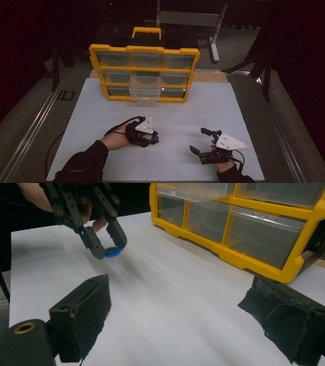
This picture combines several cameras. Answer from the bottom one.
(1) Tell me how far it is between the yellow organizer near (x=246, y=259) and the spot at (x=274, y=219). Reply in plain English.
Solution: They're about 79 millimeters apart.
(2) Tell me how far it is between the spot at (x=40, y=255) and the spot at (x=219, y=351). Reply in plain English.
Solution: They're about 374 millimeters apart.
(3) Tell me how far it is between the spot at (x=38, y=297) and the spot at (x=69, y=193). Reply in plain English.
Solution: They're about 154 millimeters apart.
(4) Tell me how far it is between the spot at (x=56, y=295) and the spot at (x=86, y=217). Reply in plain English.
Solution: They're about 130 millimeters apart.
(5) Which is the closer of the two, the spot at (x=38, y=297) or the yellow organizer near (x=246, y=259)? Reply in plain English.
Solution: The spot at (x=38, y=297), it seems.
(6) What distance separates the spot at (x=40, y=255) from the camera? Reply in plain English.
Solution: Maybe 343 millimeters.
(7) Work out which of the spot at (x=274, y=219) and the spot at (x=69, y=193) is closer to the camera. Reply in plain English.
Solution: Should be the spot at (x=69, y=193).
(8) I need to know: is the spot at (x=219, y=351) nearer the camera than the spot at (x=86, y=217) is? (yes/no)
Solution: yes
